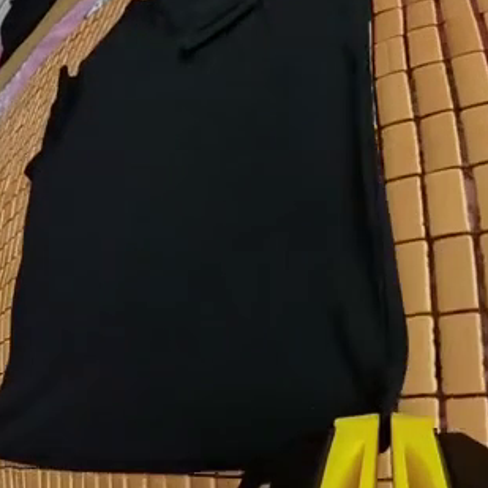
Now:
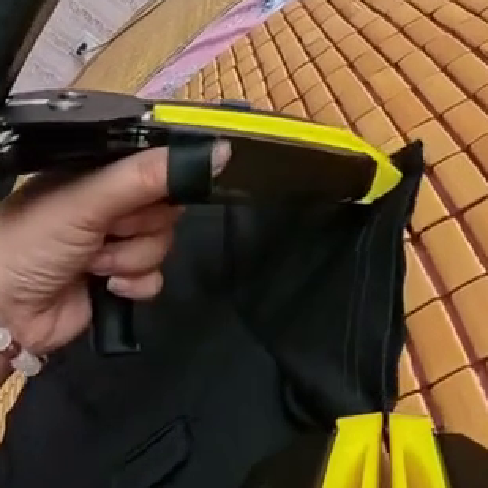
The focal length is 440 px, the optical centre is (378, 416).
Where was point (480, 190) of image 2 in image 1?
out of view
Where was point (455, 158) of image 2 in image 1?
out of view
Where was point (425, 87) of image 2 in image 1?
out of view
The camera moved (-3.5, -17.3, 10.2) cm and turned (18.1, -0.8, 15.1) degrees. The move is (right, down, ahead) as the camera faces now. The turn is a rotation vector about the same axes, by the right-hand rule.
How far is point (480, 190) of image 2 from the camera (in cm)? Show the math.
In image 1: out of view, so can't triangulate
Estimated depth: about 21.2 cm
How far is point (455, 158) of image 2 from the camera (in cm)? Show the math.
In image 1: out of view, so can't triangulate
Estimated depth: about 22.4 cm
